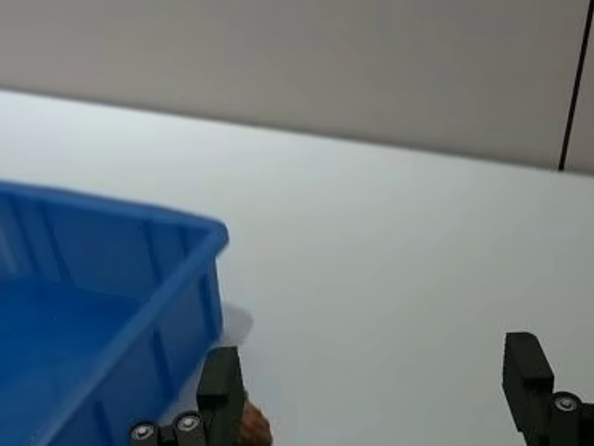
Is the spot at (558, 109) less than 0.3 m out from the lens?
No
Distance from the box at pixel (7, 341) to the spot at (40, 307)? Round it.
0.03 m
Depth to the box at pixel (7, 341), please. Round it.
0.39 m
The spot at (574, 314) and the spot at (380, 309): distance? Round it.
0.12 m
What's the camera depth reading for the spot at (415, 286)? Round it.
0.42 m
